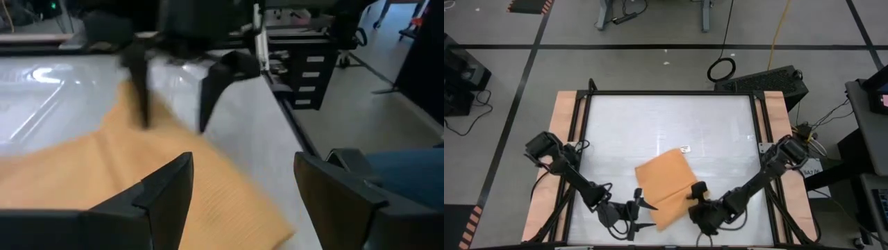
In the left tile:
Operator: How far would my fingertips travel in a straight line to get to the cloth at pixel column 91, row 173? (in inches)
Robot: 8.7 inches
